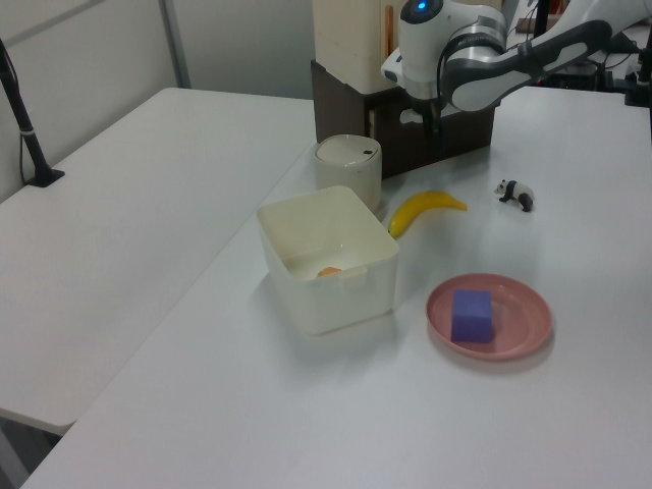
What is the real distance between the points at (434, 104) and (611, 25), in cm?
34.5
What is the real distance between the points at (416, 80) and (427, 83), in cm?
2.0
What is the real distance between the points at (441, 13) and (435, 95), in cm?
17.1
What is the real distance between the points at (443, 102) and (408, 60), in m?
0.141
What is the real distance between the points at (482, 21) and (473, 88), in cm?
11.9
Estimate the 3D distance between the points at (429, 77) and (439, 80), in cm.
2.4
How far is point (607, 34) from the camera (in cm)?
88.0
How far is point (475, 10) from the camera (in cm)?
100.2
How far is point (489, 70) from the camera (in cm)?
94.6
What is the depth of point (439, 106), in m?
1.165
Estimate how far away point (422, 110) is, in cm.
117.1
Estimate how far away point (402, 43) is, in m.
1.031
